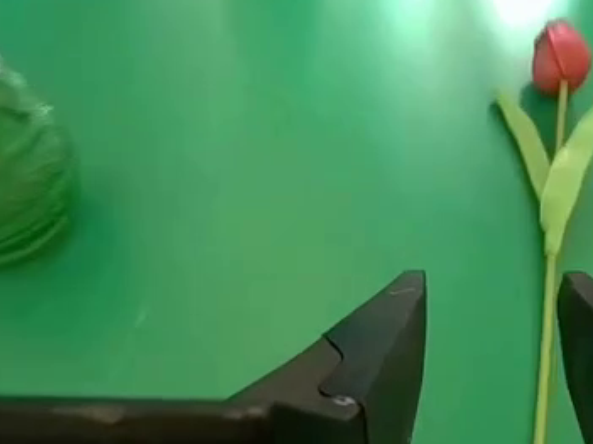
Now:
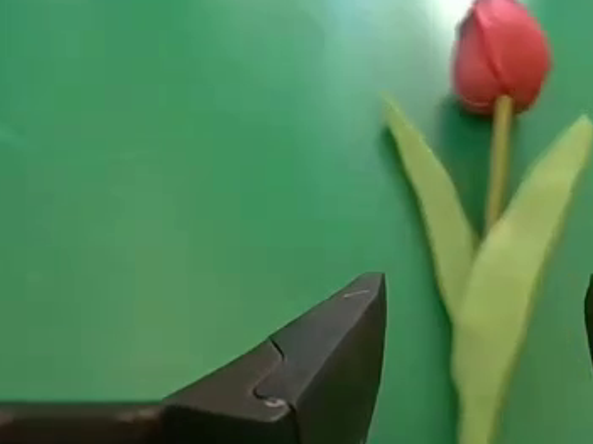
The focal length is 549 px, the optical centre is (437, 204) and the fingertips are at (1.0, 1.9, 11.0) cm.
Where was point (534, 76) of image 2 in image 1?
[582, 71]
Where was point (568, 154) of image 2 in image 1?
out of view
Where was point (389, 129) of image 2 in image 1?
[495, 101]
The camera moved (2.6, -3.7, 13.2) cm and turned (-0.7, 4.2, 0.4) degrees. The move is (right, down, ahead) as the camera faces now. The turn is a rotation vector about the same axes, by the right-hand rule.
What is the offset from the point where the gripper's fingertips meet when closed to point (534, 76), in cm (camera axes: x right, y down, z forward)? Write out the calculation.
In image 1: (582, 71)
Lens distortion: small
Without the rotation = (582, 71) rotated by (0.7, -4.2, -0.4) degrees = (539, 65)
Shift in y = 65 - 76 = -11 px
Pixels from centre = 65 - 204 = -139 px
Depth = (focal length * move down - pixels from centre * move ahead) / shift = (549 * (-3.7) - (-139) * 13.2) / (-11) = (-2031.3 - (-1834.8)) / (-11) = -196.5 / (-11) = 17.9 cm
Right of the camera = (x - centre x) * depth / focal length = (534 - 437) * 17.9 / 549 = 3.2 cm
Down from the camera = (y - centre y) * depth / focal length = (76 - 204) * 17.9 / 549 = -4.2 cm
Offset = (right, down, depth) - fingertips = (3.2, -4.2, 17.9) - (1.0, 1.9, 11.0) = (2.2, -6.1, 6.9) cm
Would the fingertips close on that exact spot? no
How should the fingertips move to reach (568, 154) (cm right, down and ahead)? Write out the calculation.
In image 1: out of view, so can't triangulate
Depth by eye: about 16.7 cm
Right of the camera = (x - centre x) * depth / focal length = (568 - 437) * 16.7 / 549 = 4.0 cm
Down from the camera = (y - centre y) * depth / focal length = (154 - 204) * 16.7 / 549 = -1.5 cm
Offset = (right, down, depth) - fingertips = (4.0, -1.5, 16.7) - (1.0, 1.9, 11.0) = (3.0, -3.4, 5.7) cm
Would the fingertips close on that exact spot? no
